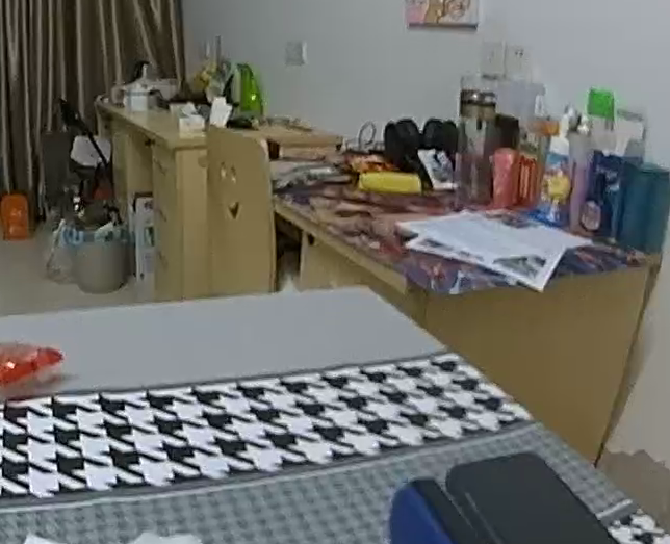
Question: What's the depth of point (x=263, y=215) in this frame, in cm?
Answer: 115.6 cm

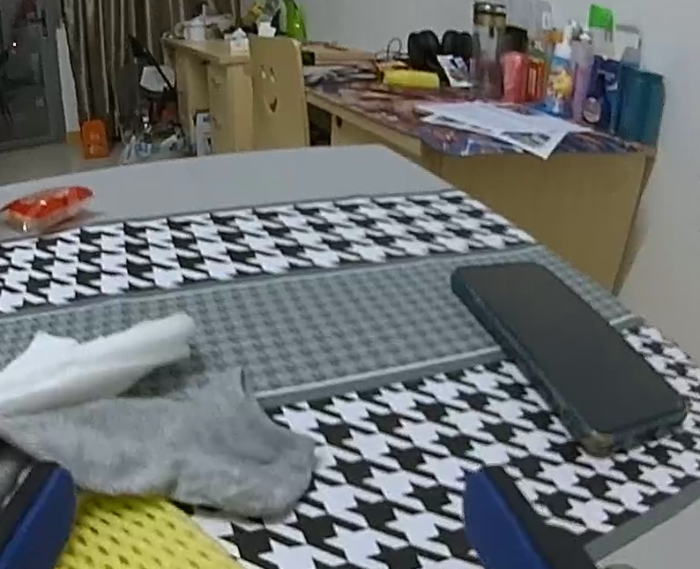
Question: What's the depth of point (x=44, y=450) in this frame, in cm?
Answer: 15.0 cm

